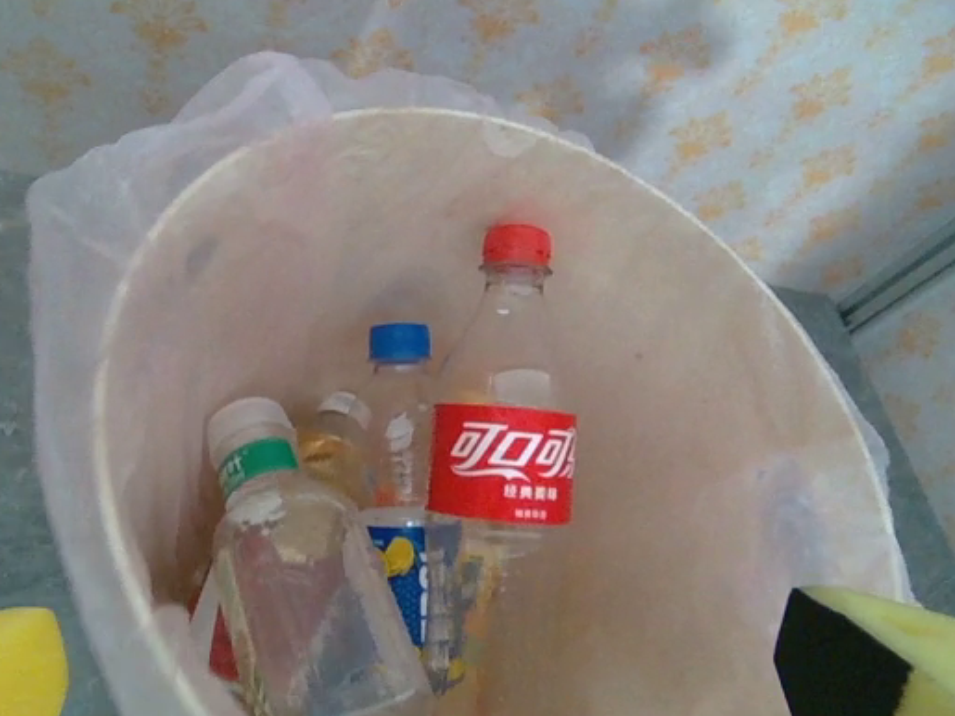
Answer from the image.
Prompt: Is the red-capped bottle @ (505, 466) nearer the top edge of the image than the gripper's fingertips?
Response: yes

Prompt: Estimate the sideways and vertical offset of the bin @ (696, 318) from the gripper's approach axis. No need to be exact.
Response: right 12 cm / down 5 cm

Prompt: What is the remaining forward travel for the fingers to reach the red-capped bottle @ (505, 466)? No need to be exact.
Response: 17 cm

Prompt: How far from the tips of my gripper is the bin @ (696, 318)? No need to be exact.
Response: 26 cm

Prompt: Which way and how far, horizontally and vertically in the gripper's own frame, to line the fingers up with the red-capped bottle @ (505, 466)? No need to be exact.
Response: right 3 cm / down 9 cm

